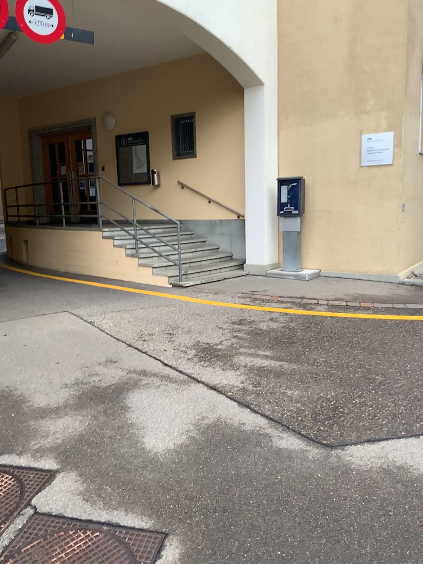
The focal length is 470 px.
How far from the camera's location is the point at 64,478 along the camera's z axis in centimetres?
257

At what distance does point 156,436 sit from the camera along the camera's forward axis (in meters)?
2.99

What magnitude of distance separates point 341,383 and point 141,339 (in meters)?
2.07

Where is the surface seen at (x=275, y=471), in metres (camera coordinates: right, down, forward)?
(0.36, 1.09, 2.62)

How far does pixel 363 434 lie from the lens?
9.83 ft

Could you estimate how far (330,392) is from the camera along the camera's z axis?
11.8 ft

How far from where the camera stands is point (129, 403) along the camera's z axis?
11.3 feet

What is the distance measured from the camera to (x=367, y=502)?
2.36 meters

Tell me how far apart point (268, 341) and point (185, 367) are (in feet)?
3.45

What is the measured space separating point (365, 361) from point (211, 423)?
174cm

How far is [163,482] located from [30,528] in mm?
678

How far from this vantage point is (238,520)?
2.24 meters

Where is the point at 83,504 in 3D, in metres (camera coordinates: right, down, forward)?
(-0.64, 1.15, 2.36)

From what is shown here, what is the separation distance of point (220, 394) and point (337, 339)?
5.69 ft

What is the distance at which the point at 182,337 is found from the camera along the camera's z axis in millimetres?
4902

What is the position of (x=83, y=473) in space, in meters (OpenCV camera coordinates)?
(-0.71, 1.10, 2.61)

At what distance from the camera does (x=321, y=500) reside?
7.81ft
